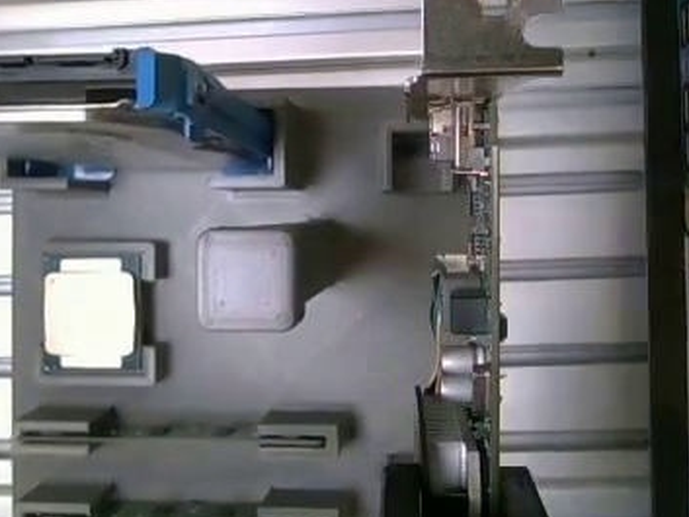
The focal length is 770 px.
### how far is the gpu seen at (467, 305) from point (342, 410) in real life
Around 9.2 in.

### Can you see whether point (280, 116) or the gpu seen at (467, 305) is farther from the camera?
Point (280, 116) is further.

### Check: point (342, 410) nearer than 9.5 in to camera?
No

### Quick one: depth of point (553, 178)?
Depth: 13.8 in.

